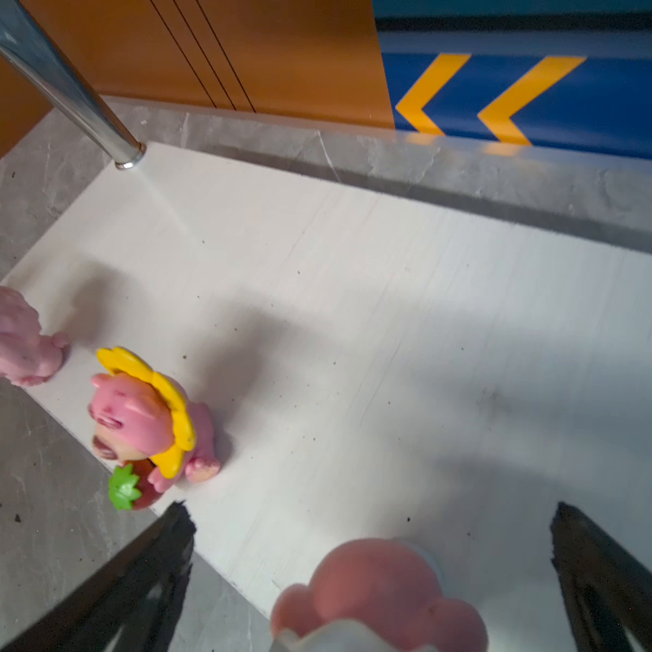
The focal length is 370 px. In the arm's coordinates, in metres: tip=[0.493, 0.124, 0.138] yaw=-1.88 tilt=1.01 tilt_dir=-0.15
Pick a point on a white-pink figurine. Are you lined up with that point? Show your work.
White-pink figurine: pixel (381, 587)
Going straight down, the gripper lands at: (403, 529)
Error right in the image ≈ 0.002 m
Error up in the image ≈ -0.014 m
Image right, in the arm's axes = (cos(yaw), sin(yaw)) = (cos(-1.88), sin(-1.88)) = (-0.304, -0.953)
Image up, in the arm's axes = (-sin(yaw), cos(yaw)) = (0.953, -0.304)
Move = error right * image right + error up * image up = 0.002 * (-0.304, -0.953) + (-0.014) * (0.953, -0.304) = (-0.014, 0.002) m
Goal = tip + move = (0.493, 0.124) + (-0.014, 0.002) = (0.479, 0.126) m
Length of the move = sqrt((-0.014)^2 + 0.002^2) = 0.014 m
Lined up (within 0.02 m)? 0.014 < 0.02, so yes
